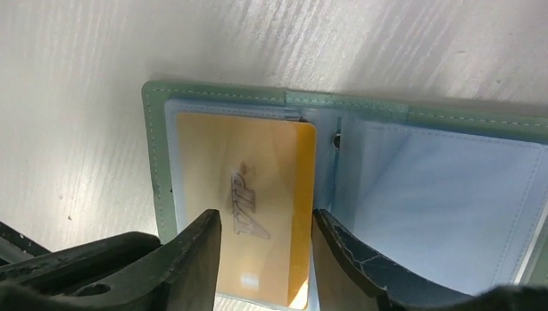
Who's closer to the camera, the gold card seen at 244,185 or pixel 437,66? Tell me briefly.
Pixel 437,66, by the look of it.
Estimate the camera's range to pixel 429,121. Use cm. Round it. Tell me briefly.
Roughly 13 centimetres from the viewpoint.
What is the distance between the camera and pixel 58,158? Use cm. Round it. Tell me briefly.
Estimated at 19 centimetres.
